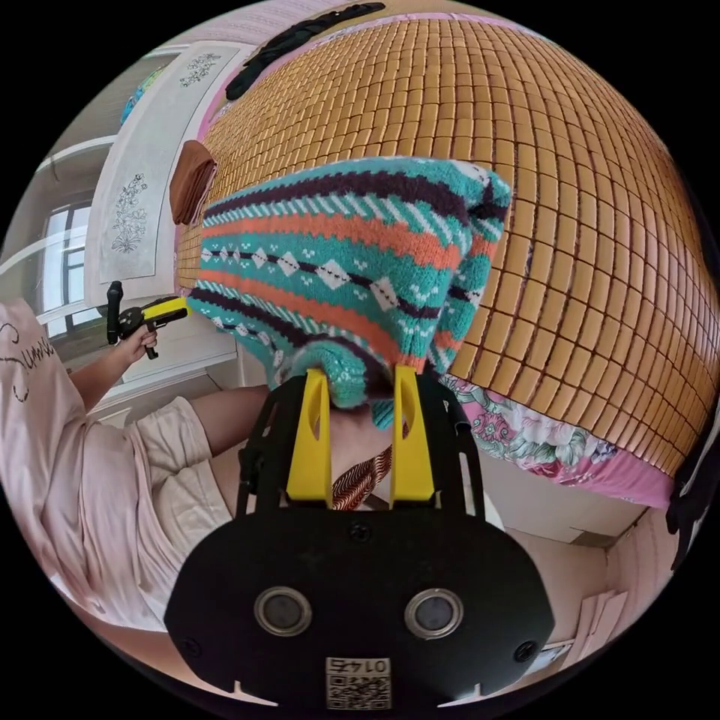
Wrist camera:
- depth to the spot at (521, 229): 137 mm.
- depth to the spot at (517, 304): 163 mm.
- depth to the spot at (511, 400): 188 mm.
- depth to the spot at (504, 430): 202 mm.
- depth to the spot at (527, 345): 167 mm.
